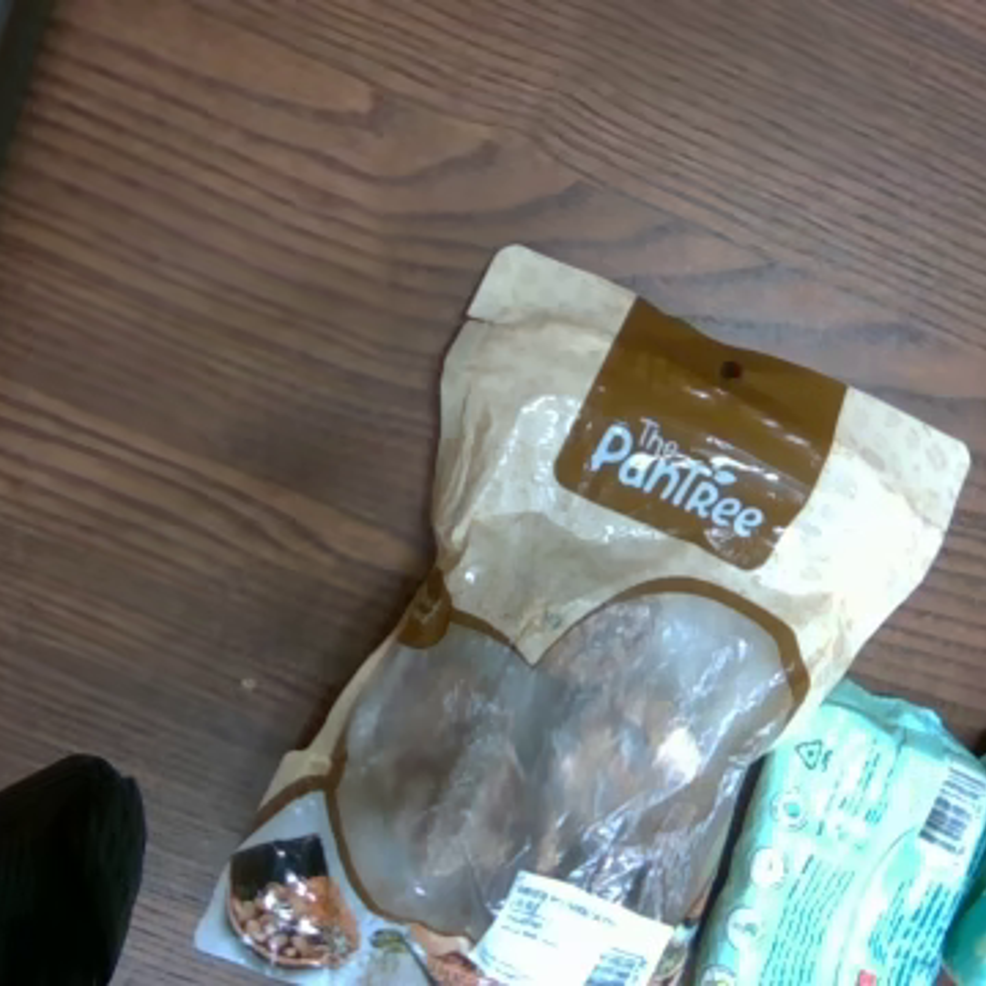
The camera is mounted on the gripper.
Which direction in the image, down or up, should the brown Pantree pouch be moved toward the white label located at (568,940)?
a: up b: down
b: down
Choose left or right: where is the brown Pantree pouch relative to the gripper in the picture?
a: right b: left
a: right
Would moving the gripper ahead by 0.12 metres leave its fingertips short of the brown Pantree pouch?
a: Yes b: No
a: Yes
